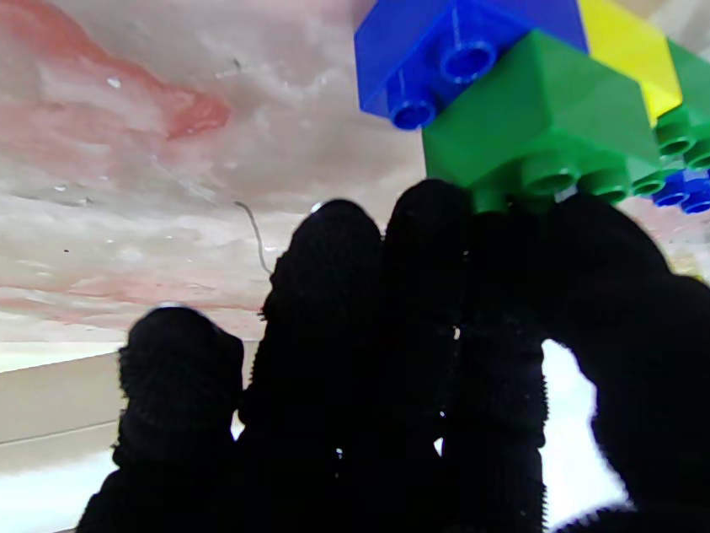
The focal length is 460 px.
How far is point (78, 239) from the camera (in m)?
0.196
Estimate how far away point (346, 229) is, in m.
0.098
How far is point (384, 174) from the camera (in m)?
0.159
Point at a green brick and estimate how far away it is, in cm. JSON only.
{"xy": [545, 129], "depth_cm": 8.2}
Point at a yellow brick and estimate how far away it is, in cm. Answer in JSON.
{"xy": [627, 43], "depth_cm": 9.6}
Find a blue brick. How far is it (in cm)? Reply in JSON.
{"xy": [433, 43], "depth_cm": 8.3}
